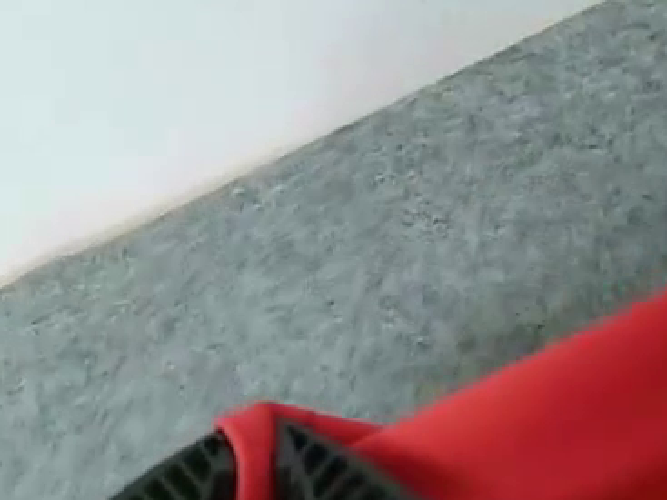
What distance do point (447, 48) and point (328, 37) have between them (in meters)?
0.048

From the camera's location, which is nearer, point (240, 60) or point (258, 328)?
point (258, 328)

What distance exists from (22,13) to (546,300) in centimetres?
19.5

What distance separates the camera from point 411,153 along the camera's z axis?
0.303 m

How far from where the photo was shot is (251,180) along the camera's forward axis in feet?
1.059

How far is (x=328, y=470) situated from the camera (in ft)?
0.380

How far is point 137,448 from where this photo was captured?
27.3 centimetres

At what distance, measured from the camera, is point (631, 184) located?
267mm

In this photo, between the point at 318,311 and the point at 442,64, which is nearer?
the point at 318,311

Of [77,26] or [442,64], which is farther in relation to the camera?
[442,64]

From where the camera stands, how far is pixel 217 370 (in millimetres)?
279

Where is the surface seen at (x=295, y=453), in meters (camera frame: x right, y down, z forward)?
(-0.006, 0.030, 0.121)

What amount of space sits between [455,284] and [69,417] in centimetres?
14.4

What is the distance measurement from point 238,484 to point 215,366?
162mm

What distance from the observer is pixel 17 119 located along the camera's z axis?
1.009 feet

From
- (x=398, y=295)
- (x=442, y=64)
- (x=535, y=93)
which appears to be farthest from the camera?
(x=442, y=64)

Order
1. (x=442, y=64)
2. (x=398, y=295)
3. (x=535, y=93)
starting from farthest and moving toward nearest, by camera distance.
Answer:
(x=442, y=64)
(x=535, y=93)
(x=398, y=295)

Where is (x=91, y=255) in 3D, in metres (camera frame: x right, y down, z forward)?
(-0.098, 0.002, 0.329)

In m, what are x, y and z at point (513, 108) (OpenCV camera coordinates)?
(0.064, -0.050, 0.299)

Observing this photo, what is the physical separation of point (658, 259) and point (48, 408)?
214 mm

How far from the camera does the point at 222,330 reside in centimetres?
28.8

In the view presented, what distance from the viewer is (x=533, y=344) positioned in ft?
0.813

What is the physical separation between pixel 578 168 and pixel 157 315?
157 mm
